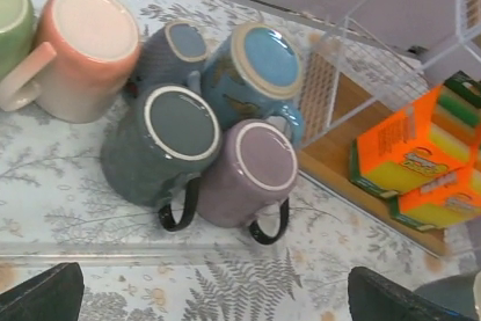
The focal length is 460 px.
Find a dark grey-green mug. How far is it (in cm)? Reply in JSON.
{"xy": [159, 151], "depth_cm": 36.8}
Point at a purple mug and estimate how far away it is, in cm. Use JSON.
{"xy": [252, 177], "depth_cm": 41.2}
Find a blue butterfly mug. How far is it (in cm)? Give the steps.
Location: (248, 79)
Edge pixels: (217, 49), (303, 128)
Apparent size = sqrt((303 - 217)^2 + (128 - 49)^2) = 117 px
Actual size ≈ 11.4 cm
Depth = focal length * actual size / apparent size = 460 * 11.4 / 117 = 44.8 cm
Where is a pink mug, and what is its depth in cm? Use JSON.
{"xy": [81, 61], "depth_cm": 35.8}
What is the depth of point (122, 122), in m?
0.391
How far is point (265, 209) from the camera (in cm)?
44.9
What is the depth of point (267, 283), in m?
0.495
